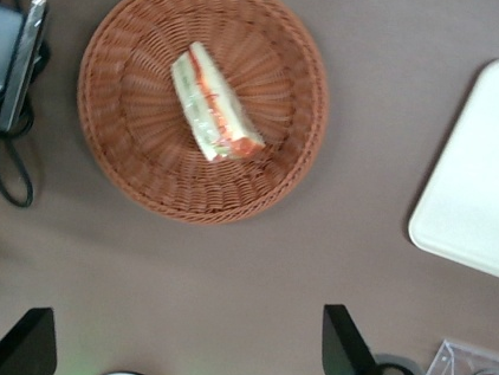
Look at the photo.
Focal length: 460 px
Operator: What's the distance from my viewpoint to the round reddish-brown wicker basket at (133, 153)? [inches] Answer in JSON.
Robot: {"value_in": 23.3}
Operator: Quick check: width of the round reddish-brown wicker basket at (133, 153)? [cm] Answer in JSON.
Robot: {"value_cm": 29.1}
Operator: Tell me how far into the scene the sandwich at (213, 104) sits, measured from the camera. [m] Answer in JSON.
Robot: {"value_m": 0.491}
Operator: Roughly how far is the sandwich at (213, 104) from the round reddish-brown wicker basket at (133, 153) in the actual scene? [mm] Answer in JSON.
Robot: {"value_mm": 158}
